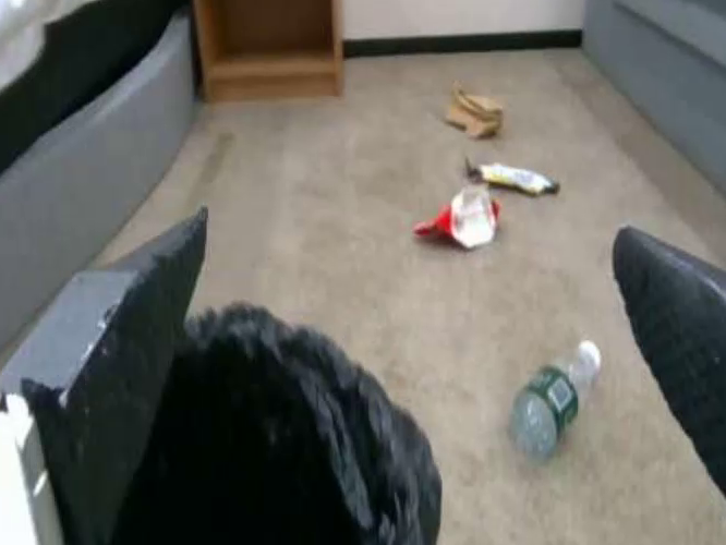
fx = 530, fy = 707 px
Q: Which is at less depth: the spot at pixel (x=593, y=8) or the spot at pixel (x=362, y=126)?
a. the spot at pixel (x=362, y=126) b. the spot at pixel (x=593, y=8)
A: a
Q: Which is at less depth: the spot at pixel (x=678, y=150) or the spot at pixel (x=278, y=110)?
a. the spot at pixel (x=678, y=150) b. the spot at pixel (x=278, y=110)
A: a
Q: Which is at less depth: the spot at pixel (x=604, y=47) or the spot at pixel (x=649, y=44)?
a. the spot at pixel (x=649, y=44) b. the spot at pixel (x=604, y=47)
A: a
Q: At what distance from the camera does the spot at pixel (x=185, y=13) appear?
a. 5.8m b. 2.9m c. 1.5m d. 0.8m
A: c
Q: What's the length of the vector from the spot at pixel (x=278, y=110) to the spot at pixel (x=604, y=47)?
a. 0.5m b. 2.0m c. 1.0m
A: c
